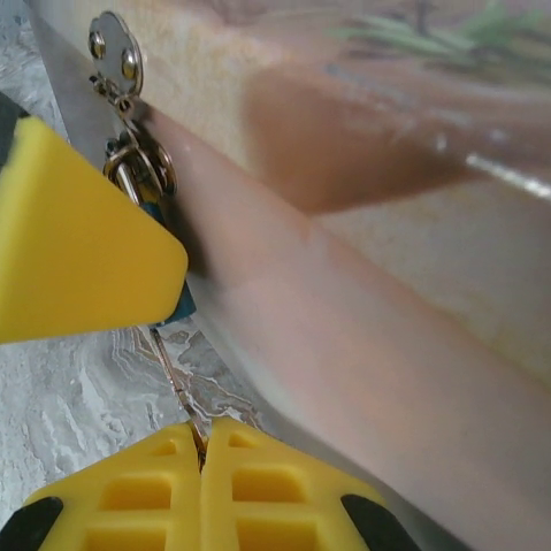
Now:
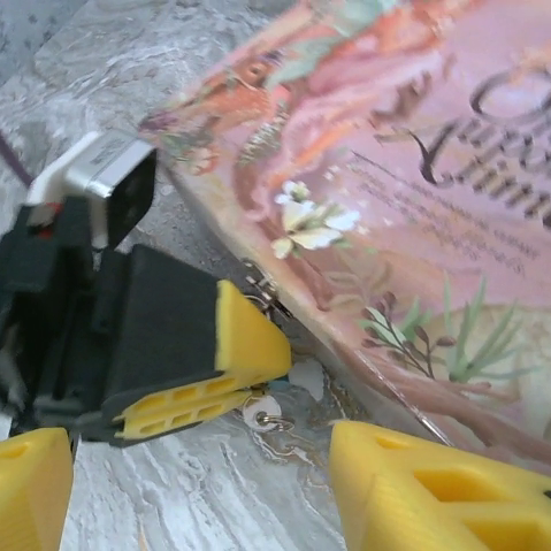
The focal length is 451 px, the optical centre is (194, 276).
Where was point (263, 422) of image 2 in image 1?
[197, 380]
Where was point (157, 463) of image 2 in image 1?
[76, 425]
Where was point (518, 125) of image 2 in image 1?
out of view
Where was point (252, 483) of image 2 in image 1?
hidden
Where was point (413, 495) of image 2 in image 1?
on the gripper
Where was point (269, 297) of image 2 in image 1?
moved
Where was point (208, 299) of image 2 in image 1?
moved
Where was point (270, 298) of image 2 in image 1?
moved
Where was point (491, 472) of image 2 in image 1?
on the gripper
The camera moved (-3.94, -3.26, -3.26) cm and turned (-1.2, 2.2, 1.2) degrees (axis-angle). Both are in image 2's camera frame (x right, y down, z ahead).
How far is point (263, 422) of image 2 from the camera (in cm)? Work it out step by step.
In image 1: (197, 380)
Lens distortion: small
Without the rotation = (197, 380) rotated by (1.2, -2.2, -1.2) degrees = (182, 370)
Parallax in x = 182 − 263 = -81 px
Pixels from centre = 182 − 194 = -12 px
Depth = (focal length × move right − pixels from centre × move ahead) / parallax = (451 × (-3.94) − (-12) × (-3.26)) / (-81) = (-1776.94 − 39.12) / (-81) = -1816.06 / (-81) = 22.4 cm
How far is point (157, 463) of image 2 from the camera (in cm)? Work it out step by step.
In image 1: (76, 425)
Lens distortion: small
Without the rotation = (76, 425) rotated by (1.2, -2.2, -1.2) degrees = (61, 419)
Parallax in x = 61 − 157 = -96 px
Pixels from centre = 61 − 194 = -133 px
Depth = (focal length × move right − pixels from centre × move ahead) / parallax = (451 × (-3.94) − (-133) × (-3.26)) / (-96) = (-1776.94 − 433.58) / (-96) = -2210.52 / (-96) = 23.0 cm
